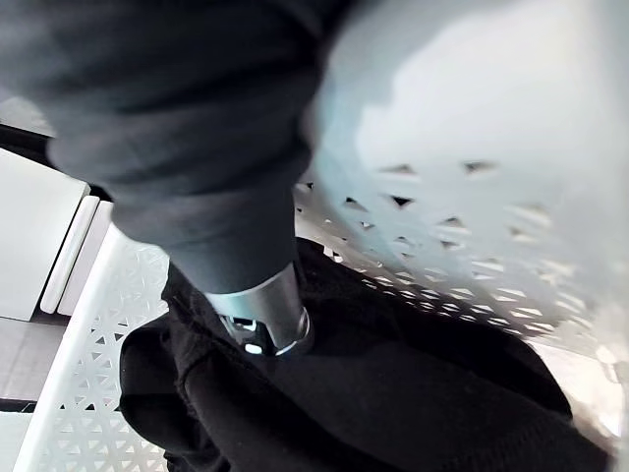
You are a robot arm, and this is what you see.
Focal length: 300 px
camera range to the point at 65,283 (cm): 40.5
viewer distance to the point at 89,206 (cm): 42.5
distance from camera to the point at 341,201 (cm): 8.3
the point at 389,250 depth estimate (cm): 10.3
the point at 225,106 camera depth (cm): 4.4
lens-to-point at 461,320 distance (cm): 14.0
